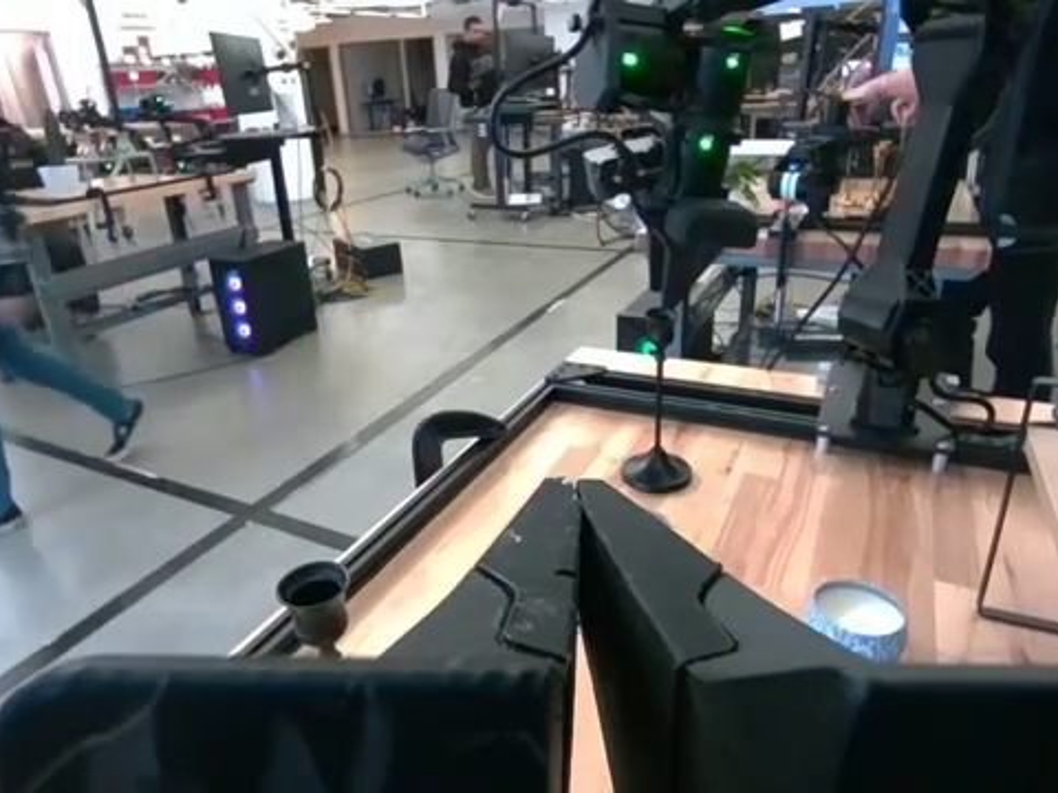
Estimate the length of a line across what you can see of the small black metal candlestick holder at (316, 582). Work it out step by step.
Real size ≈ 2.4 cm
Edges: (289, 610), (344, 610)
Size in the image = 344 − 289 = 55 px
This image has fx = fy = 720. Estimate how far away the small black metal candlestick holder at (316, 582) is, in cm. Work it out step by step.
Distance = focal length × real size / size in the image = 720 × 2.4 / 55 = 31.4 cm
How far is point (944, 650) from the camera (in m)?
0.487
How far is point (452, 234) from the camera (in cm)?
560.8
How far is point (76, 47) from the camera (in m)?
3.730
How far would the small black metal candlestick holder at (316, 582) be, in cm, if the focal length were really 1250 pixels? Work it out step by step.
Distance = focal length × real size / size in the image = 1250 × 2.4 / 55 = 54.5 cm
